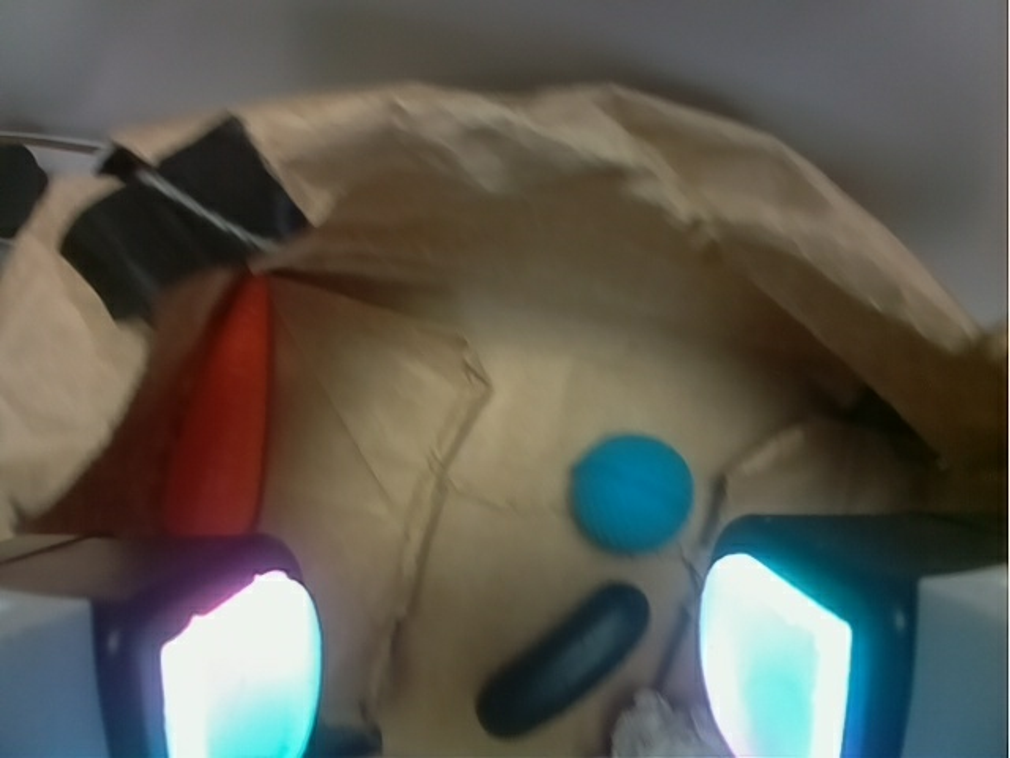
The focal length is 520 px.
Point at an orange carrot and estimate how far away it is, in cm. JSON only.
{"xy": [215, 469], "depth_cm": 17.5}
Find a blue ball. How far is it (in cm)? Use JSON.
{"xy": [633, 488], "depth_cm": 16.5}
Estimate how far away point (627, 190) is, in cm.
10.4
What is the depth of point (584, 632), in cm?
18.1
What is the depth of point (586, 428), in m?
0.200
